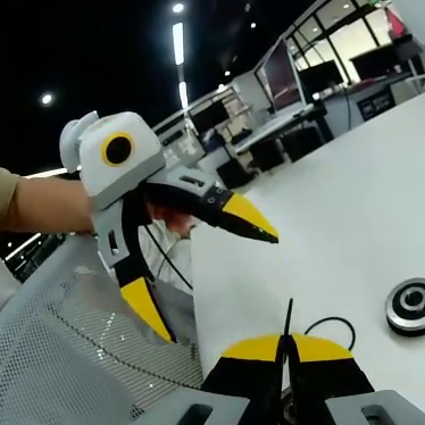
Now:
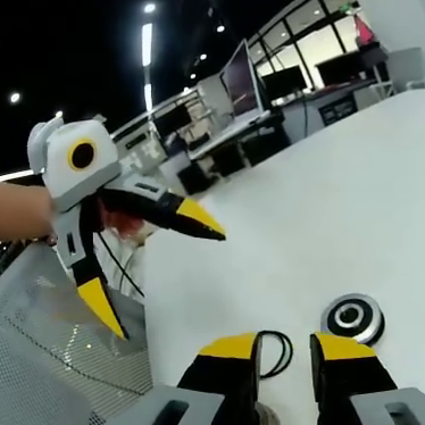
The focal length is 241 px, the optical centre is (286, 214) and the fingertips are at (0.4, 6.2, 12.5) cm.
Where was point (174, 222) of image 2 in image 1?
[221, 220]
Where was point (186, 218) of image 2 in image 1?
[234, 217]
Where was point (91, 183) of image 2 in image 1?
[131, 178]
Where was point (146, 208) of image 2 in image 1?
[191, 204]
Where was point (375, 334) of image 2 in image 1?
out of view
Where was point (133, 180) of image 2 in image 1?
[177, 172]
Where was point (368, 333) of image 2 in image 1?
out of view
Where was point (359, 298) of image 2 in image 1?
[423, 282]
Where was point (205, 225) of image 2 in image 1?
[254, 225]
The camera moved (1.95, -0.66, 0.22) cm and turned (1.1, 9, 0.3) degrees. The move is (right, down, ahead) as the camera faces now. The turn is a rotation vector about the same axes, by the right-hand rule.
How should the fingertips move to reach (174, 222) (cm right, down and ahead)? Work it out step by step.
In image 1: (221, 220)
Lens distortion: too large to triangulate
Estimated depth ≈ 18.9 cm
Right of the camera ≈ -9.6 cm
Down from the camera ≈ 0.7 cm
Offset = (right, down, depth) − fingertips = (-9.6, 0.7, 18.9) − (0.4, 6.2, 12.5) = (-10.0, -5.5, 6.4) cm
Would the fingertips close on that exact spot? no
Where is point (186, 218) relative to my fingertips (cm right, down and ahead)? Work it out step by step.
In image 1: (234, 217)
Lens distortion: too large to triangulate
Estimated depth ≈ 18.8 cm
Right of the camera ≈ -8.3 cm
Down from the camera ≈ 0.4 cm
Offset = (right, down, depth) − fingertips = (-8.3, 0.4, 18.8) − (0.4, 6.2, 12.5) = (-8.7, -5.8, 6.3) cm
Would the fingertips close on that exact spot? no
